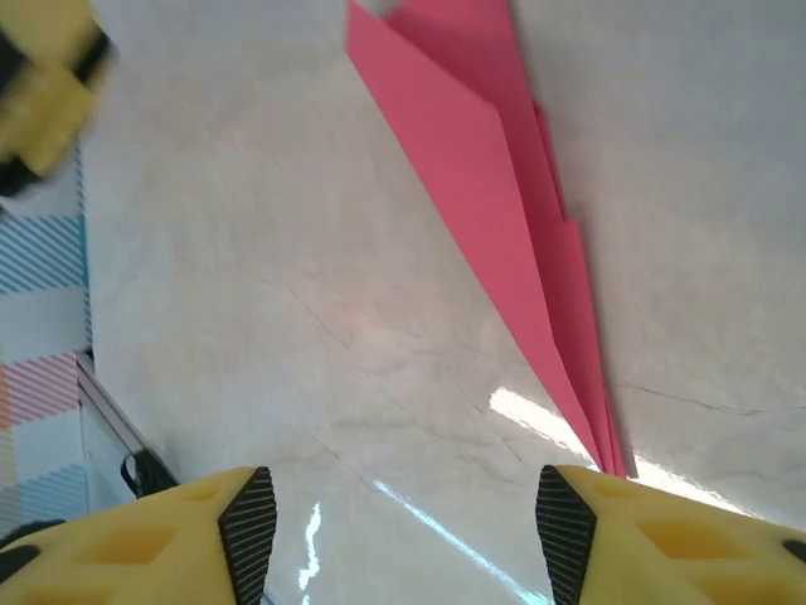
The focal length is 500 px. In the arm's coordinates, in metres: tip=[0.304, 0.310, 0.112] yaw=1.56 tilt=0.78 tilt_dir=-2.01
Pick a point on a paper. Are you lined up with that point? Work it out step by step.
Paper: at (441, 68)
Going straight down, the gripper lands at: (603, 371)
Error right in the image ≈ -0.060 m
Error up in the image ≈ 0.106 m
Image right, in the arm's axes = (cos(yaw), sin(yaw)) = (cos(1.56), sin(1.56)) = (0.011, 1.000)
Image up, in the arm's axes = (-sin(yaw), cos(yaw)) = (-1.000, 0.011)
Move = error right · image right + error up · image up = -0.060 · (0.011, 1.000) + 0.106 · (-1.000, 0.011) = (-0.107, -0.059) m
Goal = tip + move = (0.304, 0.310) + (-0.107, -0.059) = (0.197, 0.251) m
Distance to move = √((-0.107)² + (-0.059)²) = 0.122 m
Lined up (within 0.02 m)? 0.122 ≥ 0.02, so no
